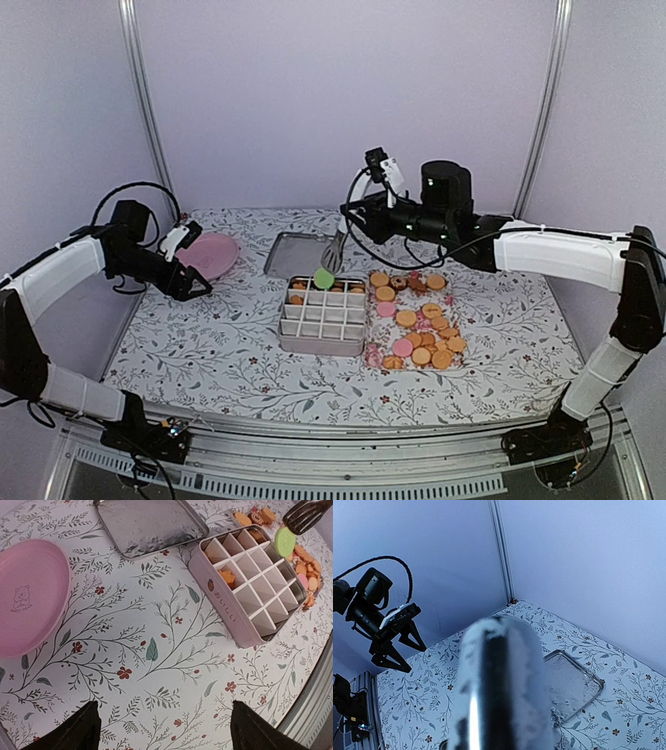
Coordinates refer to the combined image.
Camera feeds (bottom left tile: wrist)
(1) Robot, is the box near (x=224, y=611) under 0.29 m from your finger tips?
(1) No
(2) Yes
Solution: (2)
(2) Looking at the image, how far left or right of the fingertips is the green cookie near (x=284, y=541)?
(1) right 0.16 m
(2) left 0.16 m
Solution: (1)
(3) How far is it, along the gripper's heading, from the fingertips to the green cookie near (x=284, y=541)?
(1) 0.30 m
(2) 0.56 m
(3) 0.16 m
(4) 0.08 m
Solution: (3)
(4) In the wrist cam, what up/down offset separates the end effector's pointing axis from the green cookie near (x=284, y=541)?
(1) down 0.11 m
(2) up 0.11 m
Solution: (2)
